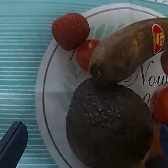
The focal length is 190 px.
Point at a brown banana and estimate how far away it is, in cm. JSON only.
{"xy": [141, 44], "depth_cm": 13.5}
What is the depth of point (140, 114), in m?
0.116
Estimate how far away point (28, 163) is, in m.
0.138
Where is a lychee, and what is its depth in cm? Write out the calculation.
Pixel: (70, 30)
Edge pixels: (55, 41), (86, 19)
Size in the image = sqrt((86 - 55)**2 + (41 - 19)**2) = 38 px
Actual size ~ 3.1 cm
Distance = focal length * actual size / size in the image = 190 * 3.1 / 38 = 15.5 cm
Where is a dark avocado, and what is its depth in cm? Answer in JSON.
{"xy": [108, 127], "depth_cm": 10.7}
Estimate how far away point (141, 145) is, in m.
0.113
